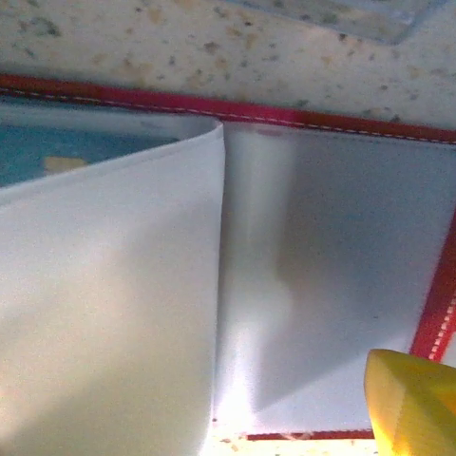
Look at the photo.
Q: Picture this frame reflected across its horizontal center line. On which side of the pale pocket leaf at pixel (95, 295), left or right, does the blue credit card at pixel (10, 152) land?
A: left
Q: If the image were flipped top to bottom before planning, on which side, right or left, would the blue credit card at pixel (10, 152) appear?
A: left
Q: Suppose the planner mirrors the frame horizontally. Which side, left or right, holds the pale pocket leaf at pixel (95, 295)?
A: right
